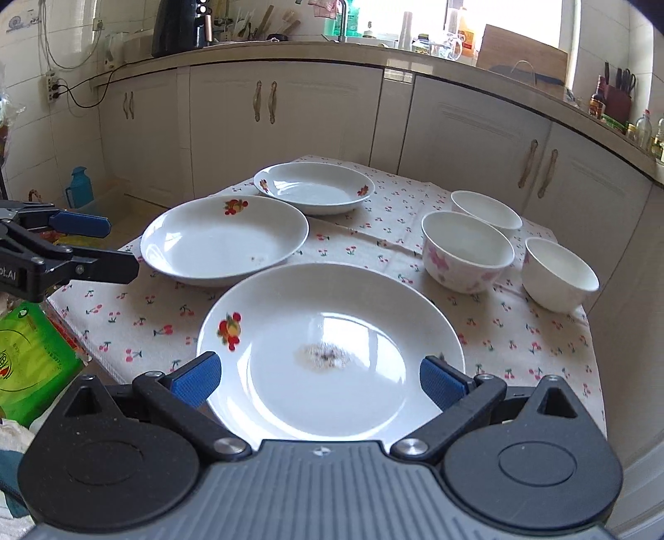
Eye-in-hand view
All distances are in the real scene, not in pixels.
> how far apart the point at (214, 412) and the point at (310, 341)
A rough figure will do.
approx. 4 inches
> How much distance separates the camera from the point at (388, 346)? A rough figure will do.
approx. 9 inches
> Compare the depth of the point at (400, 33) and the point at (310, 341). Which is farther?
the point at (400, 33)
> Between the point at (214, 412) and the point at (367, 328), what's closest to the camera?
the point at (214, 412)
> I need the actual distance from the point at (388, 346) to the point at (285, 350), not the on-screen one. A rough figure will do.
approx. 3 inches
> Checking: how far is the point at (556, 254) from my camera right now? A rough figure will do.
approx. 13 inches
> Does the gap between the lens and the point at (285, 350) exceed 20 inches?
no
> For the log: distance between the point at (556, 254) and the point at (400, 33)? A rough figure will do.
approx. 44 inches
